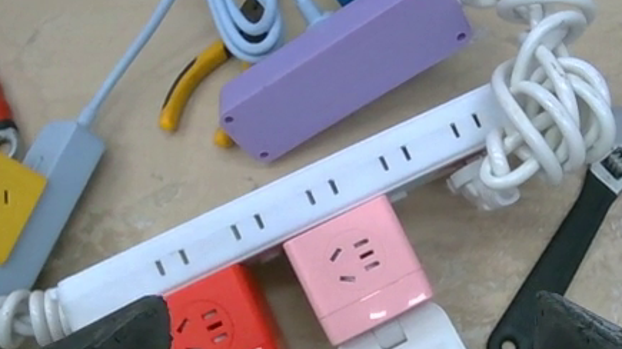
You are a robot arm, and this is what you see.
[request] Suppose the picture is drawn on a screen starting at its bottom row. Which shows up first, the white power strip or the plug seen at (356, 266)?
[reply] The plug.
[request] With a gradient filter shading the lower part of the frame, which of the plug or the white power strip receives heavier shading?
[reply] The plug.
